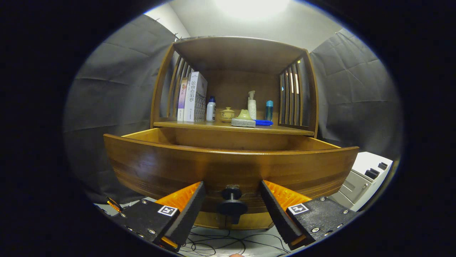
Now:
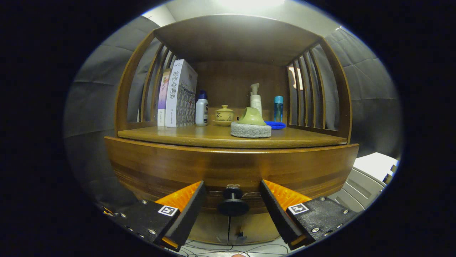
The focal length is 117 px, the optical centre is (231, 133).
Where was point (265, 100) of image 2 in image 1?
[259, 103]
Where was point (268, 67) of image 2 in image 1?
[264, 76]
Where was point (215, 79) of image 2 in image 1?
[221, 85]
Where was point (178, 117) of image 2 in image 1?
[195, 115]
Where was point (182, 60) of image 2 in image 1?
[197, 72]
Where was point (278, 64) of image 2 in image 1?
[272, 73]
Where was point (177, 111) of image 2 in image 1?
[194, 111]
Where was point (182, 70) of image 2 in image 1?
[197, 80]
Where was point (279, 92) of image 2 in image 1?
[272, 96]
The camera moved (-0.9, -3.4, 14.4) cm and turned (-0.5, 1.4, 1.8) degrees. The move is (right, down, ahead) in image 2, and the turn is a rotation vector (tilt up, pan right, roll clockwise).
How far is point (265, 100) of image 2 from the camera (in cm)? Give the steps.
Match in image 1: (259, 103)
Lens distortion: too large to triangulate
Estimated depth ≈ 50.0 cm
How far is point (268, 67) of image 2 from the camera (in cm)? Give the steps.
Match in image 1: (264, 76)
Lens distortion: too large to triangulate
Estimated depth ≈ 47.5 cm
